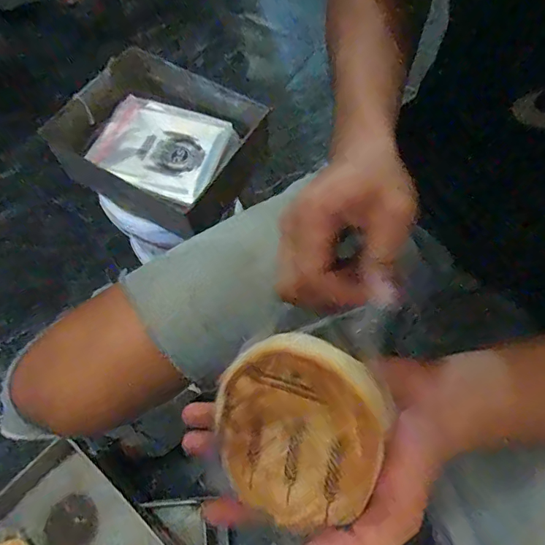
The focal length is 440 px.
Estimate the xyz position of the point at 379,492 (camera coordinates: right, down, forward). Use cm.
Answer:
(5.7, 11.7, 23.3)

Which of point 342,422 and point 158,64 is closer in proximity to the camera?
point 342,422

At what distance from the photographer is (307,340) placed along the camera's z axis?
0.253 meters

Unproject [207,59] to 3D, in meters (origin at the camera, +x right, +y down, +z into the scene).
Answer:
(-0.091, -0.301, 0.622)

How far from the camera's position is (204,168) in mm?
652

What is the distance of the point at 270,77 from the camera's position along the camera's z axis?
0.621 metres

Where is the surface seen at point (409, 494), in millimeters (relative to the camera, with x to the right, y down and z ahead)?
(72, 117, 232)

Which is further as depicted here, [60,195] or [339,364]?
[60,195]

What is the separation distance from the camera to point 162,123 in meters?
0.682

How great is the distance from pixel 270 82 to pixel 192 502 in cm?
65.3

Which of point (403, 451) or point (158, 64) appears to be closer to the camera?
point (403, 451)

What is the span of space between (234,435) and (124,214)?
1.640 ft

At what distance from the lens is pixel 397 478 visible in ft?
0.772

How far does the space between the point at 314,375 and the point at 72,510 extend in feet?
1.882

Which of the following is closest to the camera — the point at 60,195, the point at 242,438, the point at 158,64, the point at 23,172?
the point at 242,438

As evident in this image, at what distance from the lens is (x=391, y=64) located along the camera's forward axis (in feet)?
1.116

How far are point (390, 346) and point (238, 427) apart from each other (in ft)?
0.365

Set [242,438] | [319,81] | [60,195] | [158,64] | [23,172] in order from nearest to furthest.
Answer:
[242,438]
[319,81]
[158,64]
[23,172]
[60,195]

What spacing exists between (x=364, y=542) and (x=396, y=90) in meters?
0.305

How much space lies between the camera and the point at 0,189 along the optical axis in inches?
30.64

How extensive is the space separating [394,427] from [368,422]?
0.023 metres

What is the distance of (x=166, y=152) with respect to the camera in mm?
662

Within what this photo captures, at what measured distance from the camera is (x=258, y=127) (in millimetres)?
616
